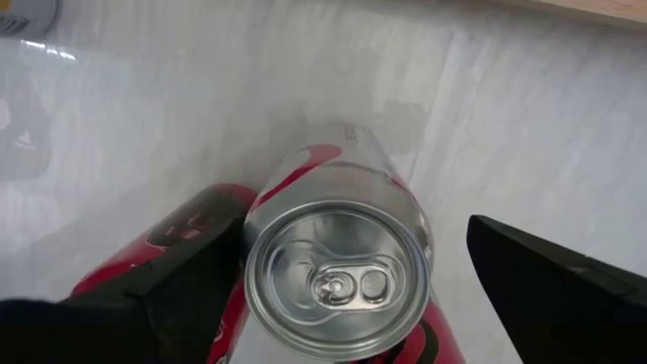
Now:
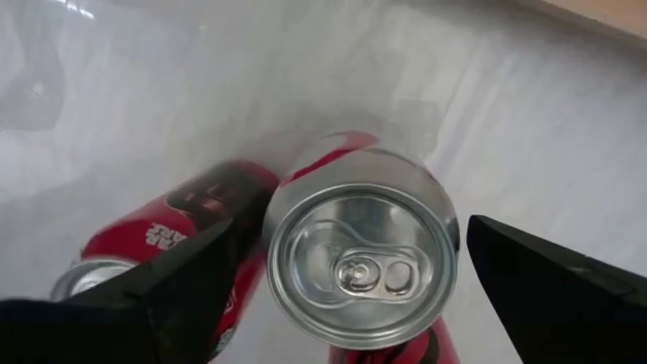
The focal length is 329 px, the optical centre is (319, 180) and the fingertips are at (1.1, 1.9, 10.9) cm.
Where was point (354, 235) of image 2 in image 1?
[325, 251]
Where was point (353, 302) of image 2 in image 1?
[334, 316]
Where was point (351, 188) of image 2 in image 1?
[318, 205]
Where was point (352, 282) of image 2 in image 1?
[330, 296]
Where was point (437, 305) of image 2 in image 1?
[417, 309]
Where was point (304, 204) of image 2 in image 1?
[273, 226]
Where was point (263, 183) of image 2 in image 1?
[247, 204]
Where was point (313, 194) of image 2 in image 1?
[281, 215]
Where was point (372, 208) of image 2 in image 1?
[340, 223]
